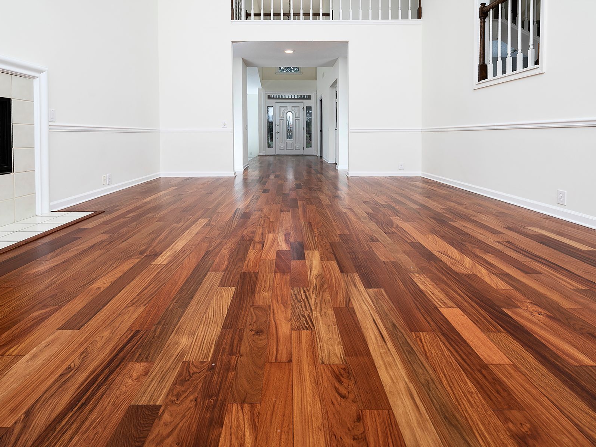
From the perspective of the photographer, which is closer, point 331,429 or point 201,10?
point 331,429

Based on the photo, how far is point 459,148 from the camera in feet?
20.3

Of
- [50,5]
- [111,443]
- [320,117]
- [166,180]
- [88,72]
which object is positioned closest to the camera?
[111,443]

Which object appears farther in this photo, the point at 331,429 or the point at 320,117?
the point at 320,117

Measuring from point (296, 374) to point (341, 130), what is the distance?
8.39 m

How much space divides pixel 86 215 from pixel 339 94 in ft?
21.2

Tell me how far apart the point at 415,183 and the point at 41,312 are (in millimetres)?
5818

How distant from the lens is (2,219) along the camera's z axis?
3.46 m

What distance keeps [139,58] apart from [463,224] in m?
5.15

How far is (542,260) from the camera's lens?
2.56 metres

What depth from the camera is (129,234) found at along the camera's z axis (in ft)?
10.7

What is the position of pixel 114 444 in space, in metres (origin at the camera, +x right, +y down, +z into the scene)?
(-0.38, 0.45, 1.00)

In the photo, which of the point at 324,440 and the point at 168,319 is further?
the point at 168,319

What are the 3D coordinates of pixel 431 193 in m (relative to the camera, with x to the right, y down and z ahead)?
(1.53, -0.35, 5.66)

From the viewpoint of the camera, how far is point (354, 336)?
157 cm

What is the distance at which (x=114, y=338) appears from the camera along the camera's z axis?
1.55m

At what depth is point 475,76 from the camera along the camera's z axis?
561 centimetres

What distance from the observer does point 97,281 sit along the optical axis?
218cm

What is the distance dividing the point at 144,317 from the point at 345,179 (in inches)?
235

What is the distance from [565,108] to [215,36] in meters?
5.60

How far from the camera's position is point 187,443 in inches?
39.6

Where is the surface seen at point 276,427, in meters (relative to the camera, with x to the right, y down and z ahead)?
(-0.05, 0.45, 1.07)

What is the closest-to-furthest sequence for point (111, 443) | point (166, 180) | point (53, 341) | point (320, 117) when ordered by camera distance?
point (111, 443) → point (53, 341) → point (166, 180) → point (320, 117)
